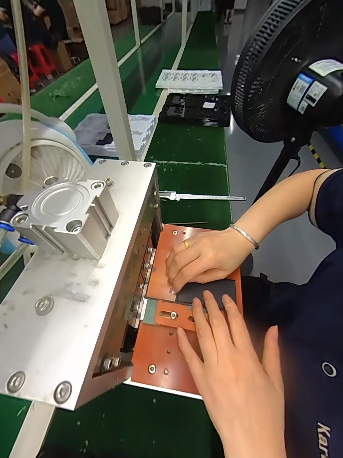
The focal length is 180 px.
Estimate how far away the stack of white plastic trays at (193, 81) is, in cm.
106.3
